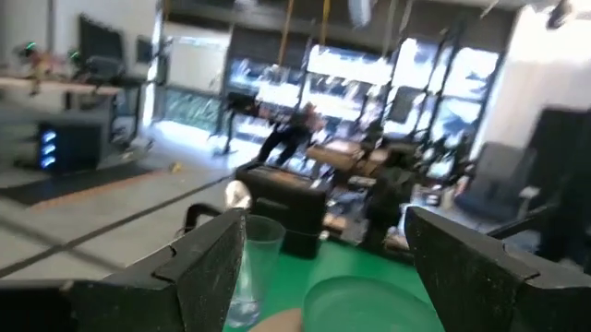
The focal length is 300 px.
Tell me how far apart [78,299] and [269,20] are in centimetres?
513.6

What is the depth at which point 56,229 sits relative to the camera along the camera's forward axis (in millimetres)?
2153

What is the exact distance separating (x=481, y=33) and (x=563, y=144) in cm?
185.0

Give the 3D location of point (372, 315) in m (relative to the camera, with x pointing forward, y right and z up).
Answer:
(0.517, 0.129, -0.255)

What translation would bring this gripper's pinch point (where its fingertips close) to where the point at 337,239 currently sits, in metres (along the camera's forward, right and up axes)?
(0.680, 0.093, -0.166)

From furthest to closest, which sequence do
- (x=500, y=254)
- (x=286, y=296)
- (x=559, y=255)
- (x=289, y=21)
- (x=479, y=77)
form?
(x=289, y=21) > (x=479, y=77) > (x=559, y=255) > (x=286, y=296) > (x=500, y=254)

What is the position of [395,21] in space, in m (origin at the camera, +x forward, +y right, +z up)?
(4.225, 1.382, 2.099)

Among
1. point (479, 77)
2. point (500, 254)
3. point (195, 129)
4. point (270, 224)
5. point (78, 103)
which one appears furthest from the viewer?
point (195, 129)

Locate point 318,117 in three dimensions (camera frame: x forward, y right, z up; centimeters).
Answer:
(465.8, 30.6, 80.2)

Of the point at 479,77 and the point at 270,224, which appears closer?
the point at 270,224

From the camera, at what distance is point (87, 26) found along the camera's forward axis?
360.0 centimetres

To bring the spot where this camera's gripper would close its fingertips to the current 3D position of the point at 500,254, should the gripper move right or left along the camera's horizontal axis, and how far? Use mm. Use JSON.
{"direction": "right", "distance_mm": 36}

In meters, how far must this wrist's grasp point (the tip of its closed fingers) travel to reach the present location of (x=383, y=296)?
0.516

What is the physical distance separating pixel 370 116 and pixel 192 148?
3.048m

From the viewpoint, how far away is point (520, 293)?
0.191 ft

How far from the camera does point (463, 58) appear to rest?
159.76 inches

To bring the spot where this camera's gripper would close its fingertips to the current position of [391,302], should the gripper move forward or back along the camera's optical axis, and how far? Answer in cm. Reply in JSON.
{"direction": "forward", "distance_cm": 43.5}

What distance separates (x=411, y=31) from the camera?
421.6 cm

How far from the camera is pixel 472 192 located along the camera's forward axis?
326.2 cm

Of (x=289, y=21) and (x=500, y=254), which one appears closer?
(x=500, y=254)

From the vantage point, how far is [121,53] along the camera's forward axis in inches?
160.49

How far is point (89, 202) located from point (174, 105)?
2931 millimetres

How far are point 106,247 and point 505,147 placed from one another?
12.472ft

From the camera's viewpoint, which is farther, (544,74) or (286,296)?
(544,74)

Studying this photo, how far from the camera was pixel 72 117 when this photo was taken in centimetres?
323.2

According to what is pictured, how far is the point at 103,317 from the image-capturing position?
0.131ft

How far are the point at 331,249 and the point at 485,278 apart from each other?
70.9 cm
